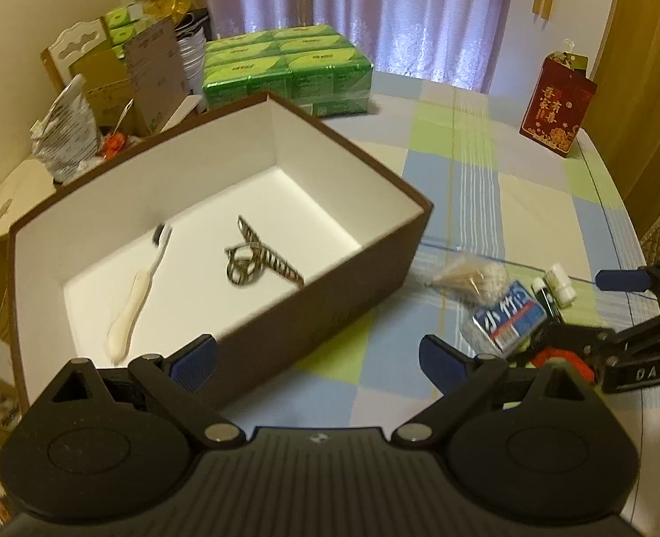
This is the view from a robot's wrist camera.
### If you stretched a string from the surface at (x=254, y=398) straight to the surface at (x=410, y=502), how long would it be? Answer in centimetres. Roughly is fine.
25 cm

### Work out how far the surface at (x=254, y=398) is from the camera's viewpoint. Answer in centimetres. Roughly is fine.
27 cm

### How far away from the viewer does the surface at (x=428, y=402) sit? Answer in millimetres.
267 mm

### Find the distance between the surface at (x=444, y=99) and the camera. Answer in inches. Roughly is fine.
22 in

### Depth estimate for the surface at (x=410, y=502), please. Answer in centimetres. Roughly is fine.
4 cm

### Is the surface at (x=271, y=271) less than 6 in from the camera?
No

